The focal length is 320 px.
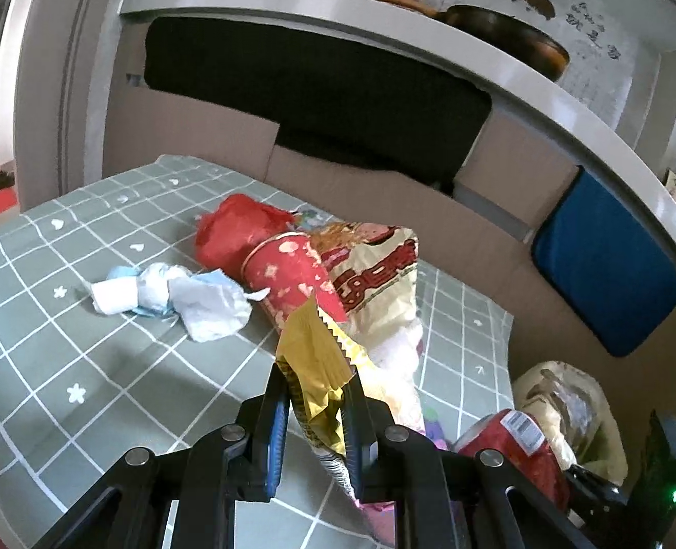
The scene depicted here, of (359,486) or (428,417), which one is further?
(428,417)

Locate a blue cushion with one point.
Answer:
(609, 266)

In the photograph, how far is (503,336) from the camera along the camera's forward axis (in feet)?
1.370

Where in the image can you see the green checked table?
(30, 353)

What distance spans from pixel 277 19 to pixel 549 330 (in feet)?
2.338

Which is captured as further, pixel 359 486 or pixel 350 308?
pixel 350 308

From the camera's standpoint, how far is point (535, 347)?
0.496 m

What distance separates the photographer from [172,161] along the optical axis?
1.510 ft

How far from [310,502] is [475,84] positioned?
511 millimetres

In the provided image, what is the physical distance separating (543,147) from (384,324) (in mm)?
365

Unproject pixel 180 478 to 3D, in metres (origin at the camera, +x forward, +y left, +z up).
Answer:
(0.057, 0.037, -0.049)

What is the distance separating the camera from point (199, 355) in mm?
206

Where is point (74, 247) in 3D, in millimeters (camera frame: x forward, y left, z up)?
(226, 253, 30)

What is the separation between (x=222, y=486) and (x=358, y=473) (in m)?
0.032

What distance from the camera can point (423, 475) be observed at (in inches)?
2.23

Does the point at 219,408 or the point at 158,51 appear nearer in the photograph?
the point at 219,408

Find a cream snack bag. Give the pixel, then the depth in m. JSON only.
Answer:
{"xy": [378, 271], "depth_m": 0.290}

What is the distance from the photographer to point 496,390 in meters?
0.304

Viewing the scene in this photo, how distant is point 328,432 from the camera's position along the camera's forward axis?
0.316 ft

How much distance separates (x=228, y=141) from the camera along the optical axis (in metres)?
0.508
